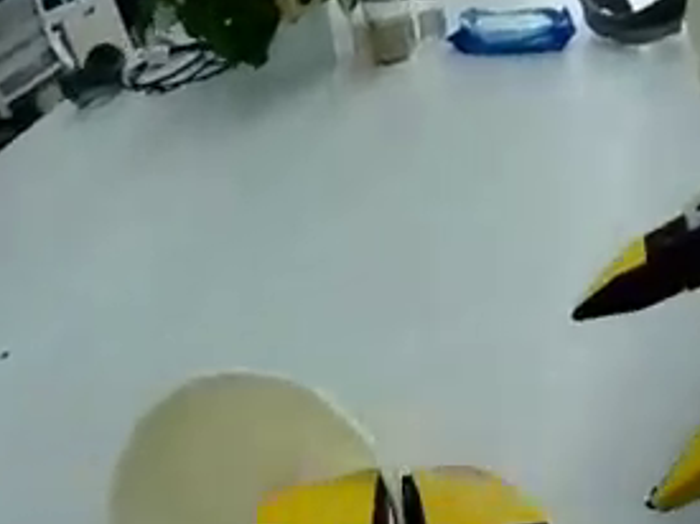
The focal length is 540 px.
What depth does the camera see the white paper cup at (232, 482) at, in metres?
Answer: 0.150m.
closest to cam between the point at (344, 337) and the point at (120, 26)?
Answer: The point at (344, 337).
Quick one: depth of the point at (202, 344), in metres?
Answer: 0.413m.
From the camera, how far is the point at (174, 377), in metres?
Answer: 0.395m.
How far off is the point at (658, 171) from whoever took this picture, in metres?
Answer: 0.430m.
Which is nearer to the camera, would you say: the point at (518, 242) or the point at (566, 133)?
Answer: The point at (518, 242).
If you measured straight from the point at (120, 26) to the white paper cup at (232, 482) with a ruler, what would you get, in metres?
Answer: 3.269m.
